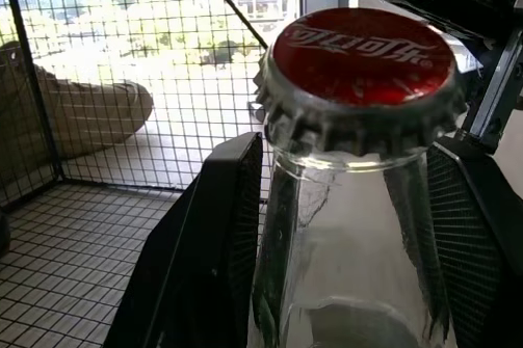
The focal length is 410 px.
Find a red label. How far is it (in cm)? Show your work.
Position in the image: (347, 56)
Edges: (272, 57), (452, 57)
Span in the image = 452 − 272 = 180 px
Real span ≈ 3.3 cm
Distance from the camera = focal length × real span / span in the image = 410 × 3.3 / 180 = 7.5 cm
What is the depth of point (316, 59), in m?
0.074
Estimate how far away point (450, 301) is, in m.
0.078
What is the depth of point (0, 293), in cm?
25.9
